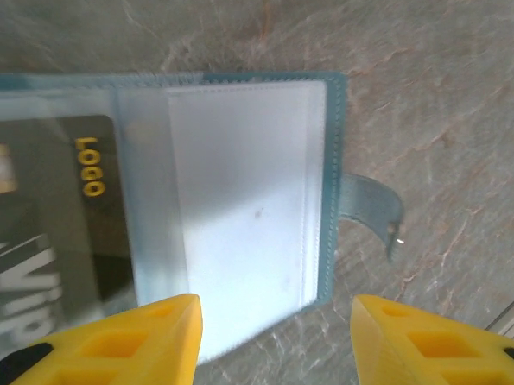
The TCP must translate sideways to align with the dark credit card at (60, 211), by 5.3 cm left.
